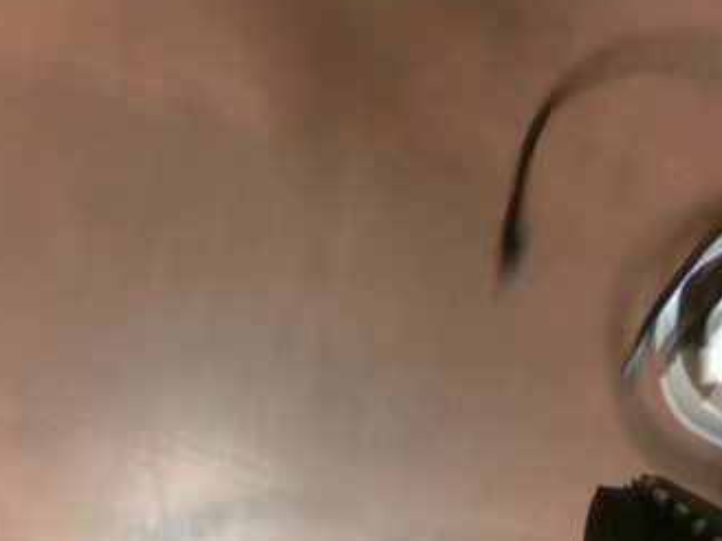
How far into the scene is the surface at [227, 322], counting from the camera in millimeters? Answer: 363
How far into the scene is the surface at [337, 394], counting from the camera in millimeters? Answer: 366
How far into the scene is the surface at [219, 205], counting from the camera in millimeters? Answer: 365
How far into the scene is the surface at [269, 335], counting from the camera in millimeters? Answer: 365
How far into the scene is the surface at [698, 89], counting from the camera in millimeters? Answer: 386
